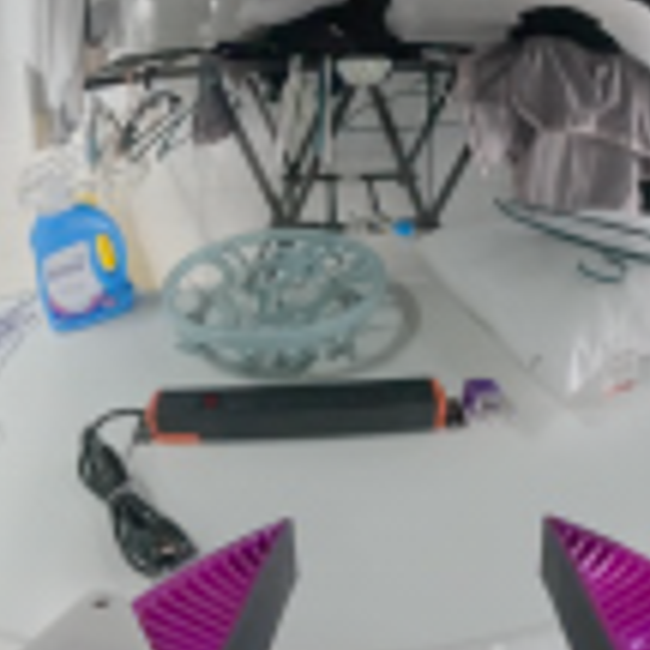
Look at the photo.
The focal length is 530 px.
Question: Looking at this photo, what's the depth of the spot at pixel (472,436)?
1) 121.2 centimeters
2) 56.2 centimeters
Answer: 2)

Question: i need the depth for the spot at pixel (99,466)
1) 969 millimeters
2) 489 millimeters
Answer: 2)

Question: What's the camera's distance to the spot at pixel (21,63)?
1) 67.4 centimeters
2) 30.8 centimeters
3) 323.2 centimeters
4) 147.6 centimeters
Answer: 4)

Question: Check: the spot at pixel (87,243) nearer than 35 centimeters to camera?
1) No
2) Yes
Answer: 1)

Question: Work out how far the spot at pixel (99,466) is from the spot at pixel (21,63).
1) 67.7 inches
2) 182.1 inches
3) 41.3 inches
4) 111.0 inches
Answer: 1)

